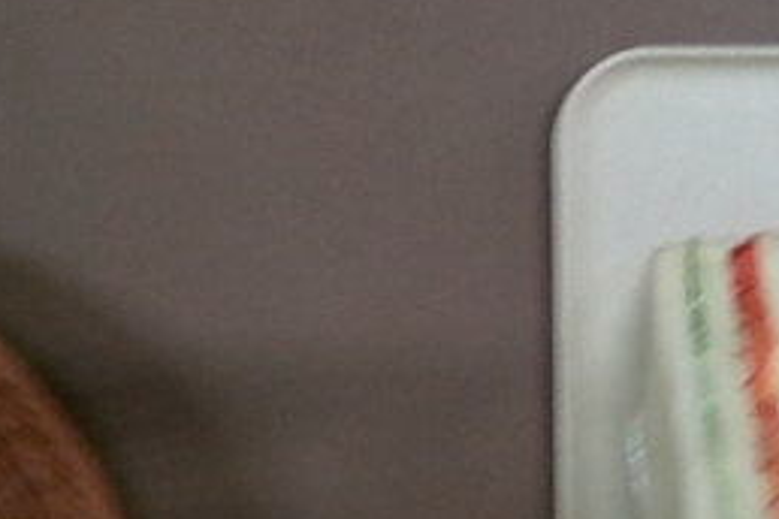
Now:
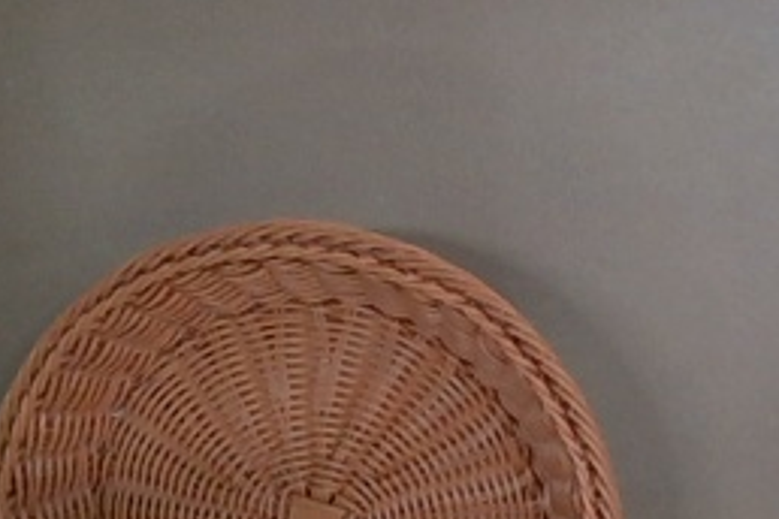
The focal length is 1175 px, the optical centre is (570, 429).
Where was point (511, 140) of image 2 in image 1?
[43, 120]
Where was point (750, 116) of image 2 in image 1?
[346, 103]
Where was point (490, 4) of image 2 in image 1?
out of view
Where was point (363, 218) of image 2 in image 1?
out of view
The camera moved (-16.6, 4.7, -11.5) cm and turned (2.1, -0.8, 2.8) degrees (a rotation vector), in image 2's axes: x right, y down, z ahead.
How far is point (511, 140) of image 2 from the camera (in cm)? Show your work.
Match in image 1: (43, 120)
Lens distortion: small
Corrected for the turn = (43, 120) rotated by (-2.1, 0.8, -2.8) degrees = (54, 193)
Disparity in x = 54 - 511 = -457 px
Pixels from centre = 54 - 570 = -516 px
Depth = (focal length * move right - pixels from centre * move ahead) / disparity = (1175 * (-16.6) - (-516) * (-11.5)) / (-457) = (-19505 - 5934) / (-457) = -25439 / (-457) = 55.7 cm
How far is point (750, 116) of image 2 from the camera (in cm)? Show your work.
Match in image 1: (346, 103)
Lens distortion: small
Corrected for the turn = (346, 103) rotated by (-2.1, 0.8, -2.8) degrees = (351, 160)
Disparity in x = 351 - 750 = -399 px
Pixels from centre = 351 - 570 = -219 px
Depth = (focal length * move right - pixels from centre * move ahead) / disparity = (1175 * (-16.6) - (-219) * (-11.5)) / (-399) = (-19505 - 2518.5) / (-399) = -22023.5 / (-399) = 55.2 cm
